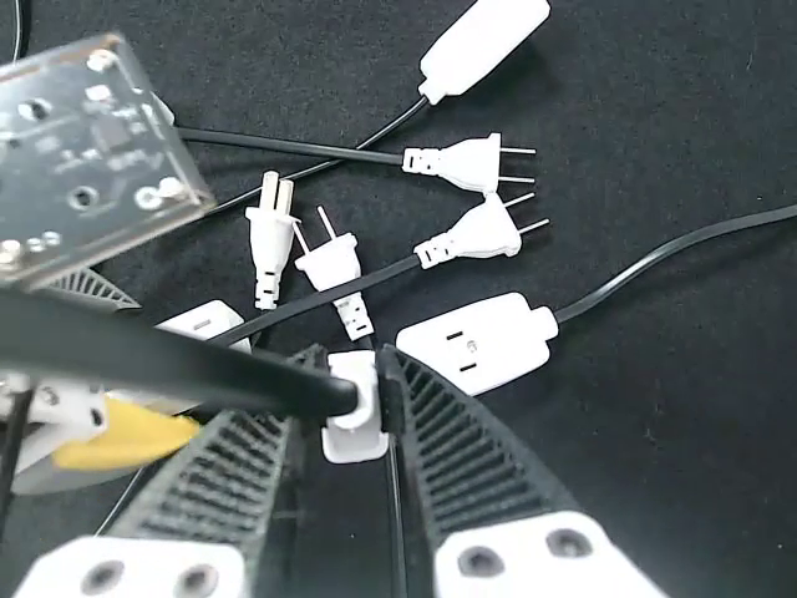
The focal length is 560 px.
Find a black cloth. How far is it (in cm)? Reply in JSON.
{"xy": [654, 106], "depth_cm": 23.5}
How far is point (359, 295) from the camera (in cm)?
21.9
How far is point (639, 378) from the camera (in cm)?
21.0
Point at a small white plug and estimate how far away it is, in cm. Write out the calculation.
Pixel: (272, 221)
Edge pixels: (266, 172), (278, 291)
Size in pixels = sqrt((278 - 266)**2 + (291 - 172)**2) = 120 px
True size ~ 4.7 cm
Depth = focal length * true size / size in pixels = 560 * 4.7 / 120 = 21.9 cm
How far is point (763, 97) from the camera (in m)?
0.233
